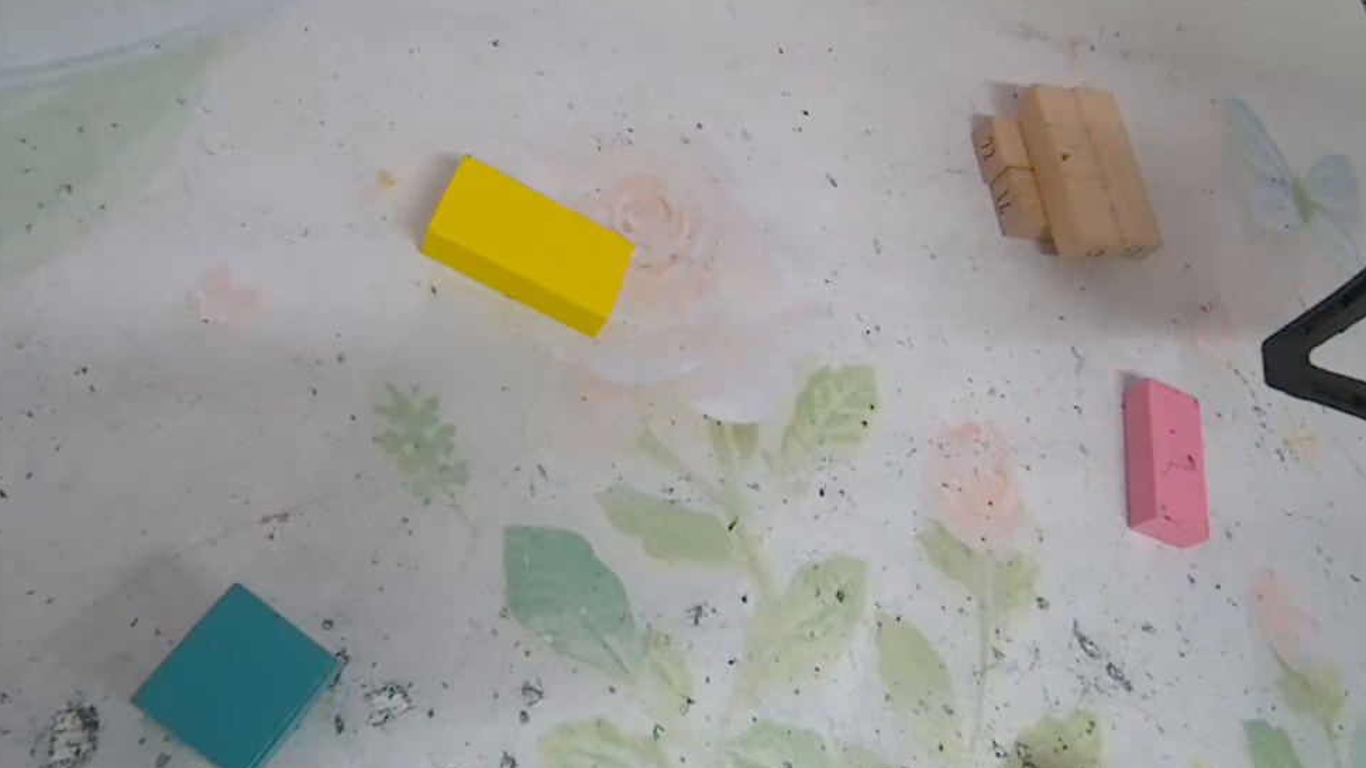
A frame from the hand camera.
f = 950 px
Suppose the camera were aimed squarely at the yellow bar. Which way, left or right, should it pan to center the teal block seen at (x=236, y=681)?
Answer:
left
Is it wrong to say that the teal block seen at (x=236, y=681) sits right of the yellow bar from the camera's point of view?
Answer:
yes
